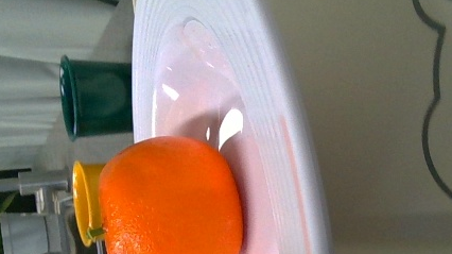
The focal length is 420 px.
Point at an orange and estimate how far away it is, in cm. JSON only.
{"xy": [169, 195], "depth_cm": 15.5}
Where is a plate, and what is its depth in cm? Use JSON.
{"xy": [213, 83], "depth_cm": 17.0}
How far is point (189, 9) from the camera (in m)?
0.142
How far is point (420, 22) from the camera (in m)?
0.137
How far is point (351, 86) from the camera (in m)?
0.166
